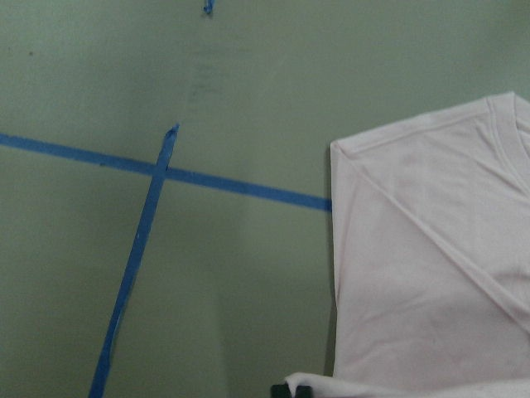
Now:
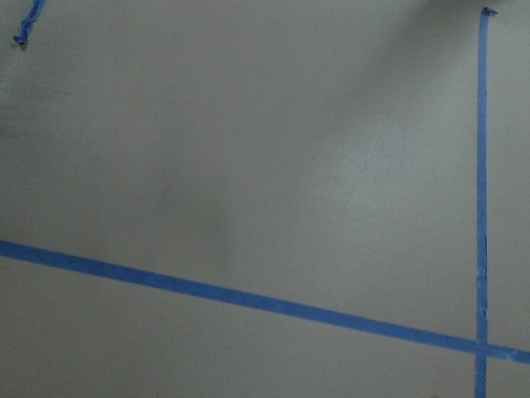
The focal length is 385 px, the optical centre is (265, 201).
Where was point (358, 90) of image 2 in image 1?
[515, 19]
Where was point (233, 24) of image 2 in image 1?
out of view
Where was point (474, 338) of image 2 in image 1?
out of view
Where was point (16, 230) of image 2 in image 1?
[223, 163]
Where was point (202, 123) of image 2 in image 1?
[364, 65]
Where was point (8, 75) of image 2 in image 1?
[202, 41]
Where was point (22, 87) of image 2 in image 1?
[213, 49]
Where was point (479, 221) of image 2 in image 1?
out of view
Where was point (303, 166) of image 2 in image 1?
[464, 97]
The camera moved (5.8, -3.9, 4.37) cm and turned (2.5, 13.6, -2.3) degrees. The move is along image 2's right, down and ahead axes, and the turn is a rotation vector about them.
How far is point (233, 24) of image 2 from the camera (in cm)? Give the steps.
In image 1: out of view, so can't triangulate
Estimated depth: about 33.5 cm
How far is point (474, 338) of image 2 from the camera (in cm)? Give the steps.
In image 1: out of view, so can't triangulate
Estimated depth: about 30.2 cm
